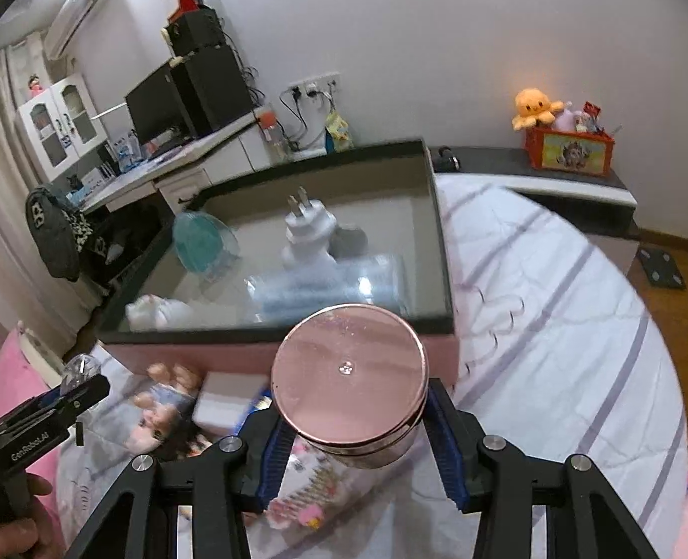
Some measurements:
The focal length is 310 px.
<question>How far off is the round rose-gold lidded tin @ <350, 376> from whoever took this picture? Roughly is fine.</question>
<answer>About 9 centimetres from the camera.</answer>
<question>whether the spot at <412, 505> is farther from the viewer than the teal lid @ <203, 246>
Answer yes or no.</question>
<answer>no</answer>
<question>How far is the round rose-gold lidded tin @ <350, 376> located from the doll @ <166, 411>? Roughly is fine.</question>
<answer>About 14 centimetres, straight-line.</answer>
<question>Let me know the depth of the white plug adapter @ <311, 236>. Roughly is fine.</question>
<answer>21 centimetres from the camera.</answer>
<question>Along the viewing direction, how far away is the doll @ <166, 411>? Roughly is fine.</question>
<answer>Roughly 15 centimetres.</answer>
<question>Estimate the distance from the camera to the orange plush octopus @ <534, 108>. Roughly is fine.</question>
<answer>Estimated at 79 centimetres.</answer>
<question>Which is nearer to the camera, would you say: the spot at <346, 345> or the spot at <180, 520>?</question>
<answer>Looks like the spot at <346, 345>.</answer>
